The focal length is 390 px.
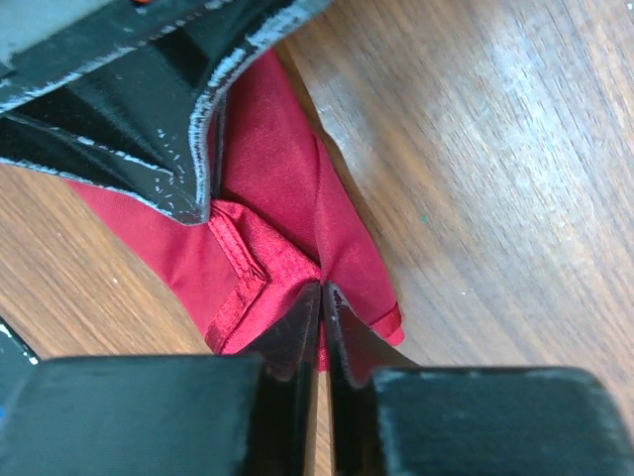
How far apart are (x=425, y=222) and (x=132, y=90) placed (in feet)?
0.354

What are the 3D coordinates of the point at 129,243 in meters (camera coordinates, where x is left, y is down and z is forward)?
(0.086, 0.000, 0.171)

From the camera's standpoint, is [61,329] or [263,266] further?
[61,329]

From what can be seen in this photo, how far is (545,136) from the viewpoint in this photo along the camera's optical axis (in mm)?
132

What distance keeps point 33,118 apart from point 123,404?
8.5cm

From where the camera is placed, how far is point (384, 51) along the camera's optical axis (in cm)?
13.1

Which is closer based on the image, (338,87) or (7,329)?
(338,87)

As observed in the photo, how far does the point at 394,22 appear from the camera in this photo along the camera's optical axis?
0.418 feet

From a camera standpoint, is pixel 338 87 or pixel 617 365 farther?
pixel 617 365

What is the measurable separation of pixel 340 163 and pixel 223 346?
0.090 metres

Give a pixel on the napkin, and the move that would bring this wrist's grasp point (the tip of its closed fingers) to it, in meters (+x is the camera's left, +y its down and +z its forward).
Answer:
[282,188], offset (0.015, -0.039, 0.001)

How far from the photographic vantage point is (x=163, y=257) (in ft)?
0.559

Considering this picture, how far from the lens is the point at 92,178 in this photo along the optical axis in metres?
0.120

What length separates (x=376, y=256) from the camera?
0.154 metres

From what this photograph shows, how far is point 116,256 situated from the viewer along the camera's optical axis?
0.621 feet

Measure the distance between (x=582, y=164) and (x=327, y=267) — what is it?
0.316 ft

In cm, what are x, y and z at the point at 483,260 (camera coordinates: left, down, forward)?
(-6.3, 0.6, 15.3)

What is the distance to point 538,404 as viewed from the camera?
0.103 feet
